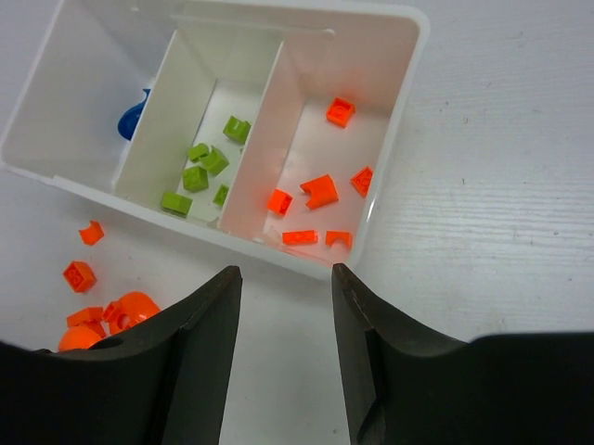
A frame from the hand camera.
> Which vertical rule-of-thirds line is the green bricks at x=200, y=171 nearer to: right or left?
Left
> Quick one, camera's view: which side of the green bricks at x=200, y=171 is farther from the gripper, right or left?
Left
